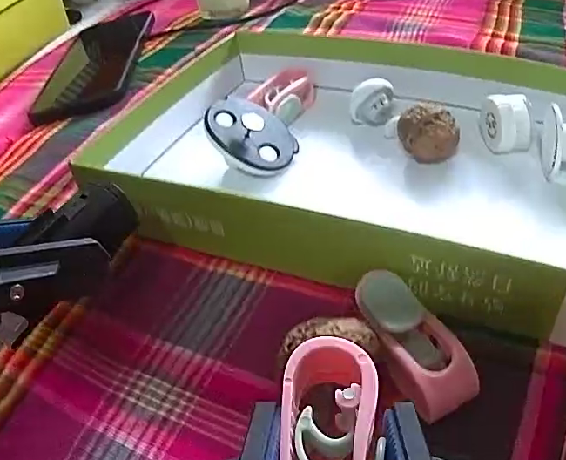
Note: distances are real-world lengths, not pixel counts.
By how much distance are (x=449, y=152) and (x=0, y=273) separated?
19.1cm

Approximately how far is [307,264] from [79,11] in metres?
0.564

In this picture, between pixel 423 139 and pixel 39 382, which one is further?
pixel 423 139

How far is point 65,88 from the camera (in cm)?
37.2

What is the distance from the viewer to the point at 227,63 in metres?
0.315

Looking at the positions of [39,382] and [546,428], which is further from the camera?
[39,382]

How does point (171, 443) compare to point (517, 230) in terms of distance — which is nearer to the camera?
point (171, 443)

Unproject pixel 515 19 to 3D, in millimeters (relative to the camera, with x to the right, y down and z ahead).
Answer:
(184, -177, 386)

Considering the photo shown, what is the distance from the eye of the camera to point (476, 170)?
9.31 inches

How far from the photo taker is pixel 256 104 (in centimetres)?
28.5

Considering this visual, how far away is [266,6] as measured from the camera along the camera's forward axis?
46.4cm

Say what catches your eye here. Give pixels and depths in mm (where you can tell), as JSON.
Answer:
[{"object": "clip", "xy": [333, 416], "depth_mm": 120}, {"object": "walnut", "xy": [328, 327]}]

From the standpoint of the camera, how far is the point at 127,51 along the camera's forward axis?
1.303 feet

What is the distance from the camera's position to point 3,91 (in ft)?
1.426

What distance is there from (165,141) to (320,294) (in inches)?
5.31

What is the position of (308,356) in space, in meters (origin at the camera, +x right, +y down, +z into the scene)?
(0.006, 0.029, 0.122)

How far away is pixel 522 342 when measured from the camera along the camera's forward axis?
164 millimetres

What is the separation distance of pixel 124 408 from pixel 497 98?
20.7 cm
